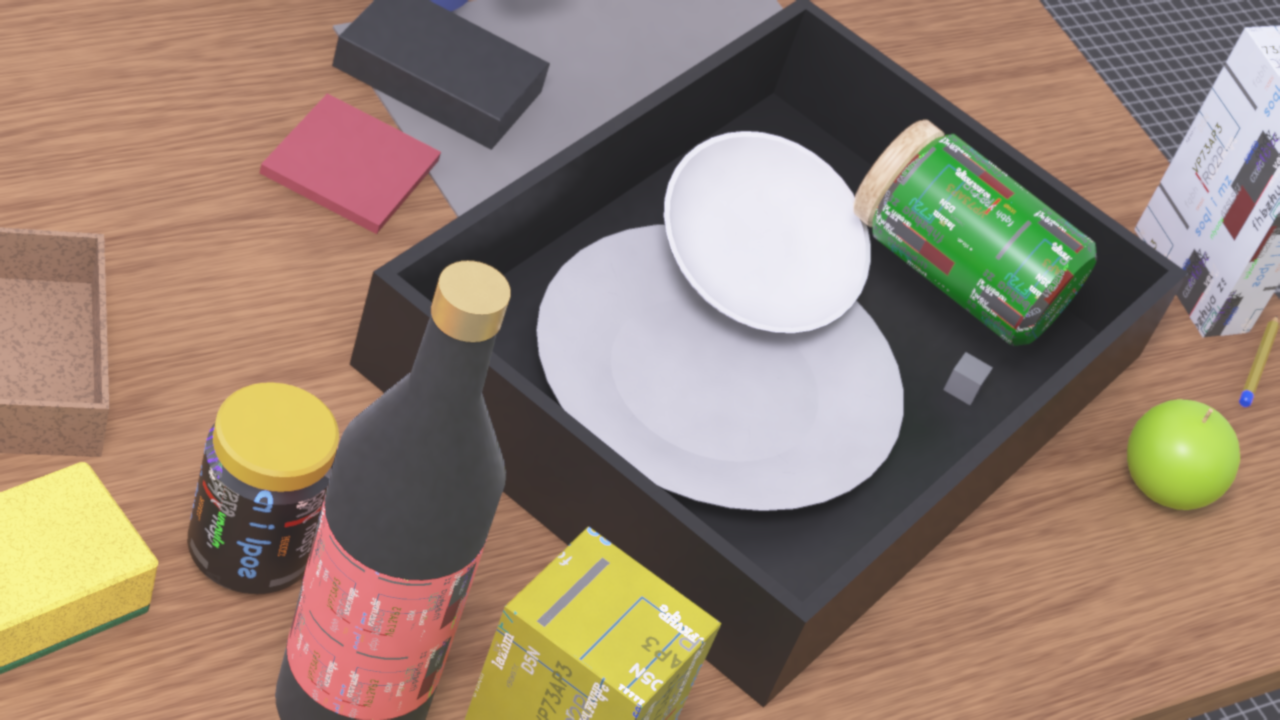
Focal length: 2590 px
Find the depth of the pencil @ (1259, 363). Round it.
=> The pencil @ (1259, 363) sits about 1.6 meters away.
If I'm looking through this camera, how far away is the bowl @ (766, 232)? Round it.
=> Around 1.5 meters.
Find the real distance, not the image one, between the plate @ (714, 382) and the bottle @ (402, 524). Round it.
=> About 0.4 meters.
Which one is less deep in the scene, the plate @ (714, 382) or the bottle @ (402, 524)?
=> the bottle
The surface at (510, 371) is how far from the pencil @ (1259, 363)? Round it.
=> About 0.5 meters, straight-line.
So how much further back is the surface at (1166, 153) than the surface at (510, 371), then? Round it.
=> Depth difference is 1.9 meters.
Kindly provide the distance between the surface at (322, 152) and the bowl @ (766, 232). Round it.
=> Roughly 0.3 meters in a straight line.
